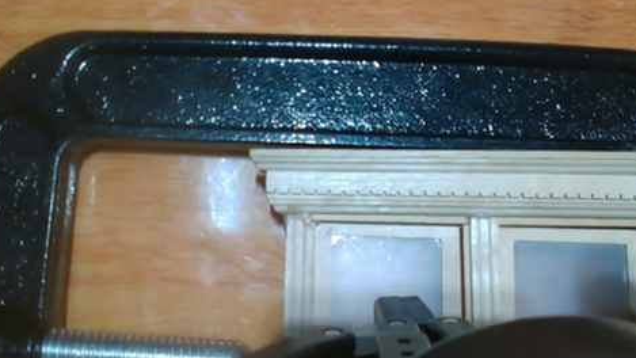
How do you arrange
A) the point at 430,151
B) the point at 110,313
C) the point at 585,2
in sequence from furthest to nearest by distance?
1. the point at 585,2
2. the point at 110,313
3. the point at 430,151

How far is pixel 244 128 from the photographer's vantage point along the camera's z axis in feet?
0.765

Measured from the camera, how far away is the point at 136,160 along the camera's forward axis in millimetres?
243

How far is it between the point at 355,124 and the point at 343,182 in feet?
0.101

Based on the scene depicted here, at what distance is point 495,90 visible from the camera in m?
0.239

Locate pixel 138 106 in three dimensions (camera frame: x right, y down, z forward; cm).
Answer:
(-6.9, -2.8, 23.5)

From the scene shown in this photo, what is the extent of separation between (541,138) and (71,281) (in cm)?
18.9

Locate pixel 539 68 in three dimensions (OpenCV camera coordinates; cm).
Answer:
(8.6, -4.3, 24.1)

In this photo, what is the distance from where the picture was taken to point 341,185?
0.705ft

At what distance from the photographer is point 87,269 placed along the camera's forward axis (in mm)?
238

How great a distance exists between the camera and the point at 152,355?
0.217m

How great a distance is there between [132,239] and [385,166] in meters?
0.104

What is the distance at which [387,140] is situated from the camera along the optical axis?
23.1cm

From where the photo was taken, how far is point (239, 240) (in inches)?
9.52

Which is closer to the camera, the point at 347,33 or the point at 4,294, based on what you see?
the point at 4,294

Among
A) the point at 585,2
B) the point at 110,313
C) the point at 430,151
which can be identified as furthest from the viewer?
the point at 585,2

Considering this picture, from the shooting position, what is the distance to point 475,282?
0.717 feet

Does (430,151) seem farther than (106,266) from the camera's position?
No

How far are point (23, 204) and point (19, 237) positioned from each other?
0.013 metres

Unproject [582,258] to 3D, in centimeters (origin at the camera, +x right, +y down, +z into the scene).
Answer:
(9.5, 2.9, 22.6)

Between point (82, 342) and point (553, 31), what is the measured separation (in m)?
0.221

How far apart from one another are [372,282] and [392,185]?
0.118 ft
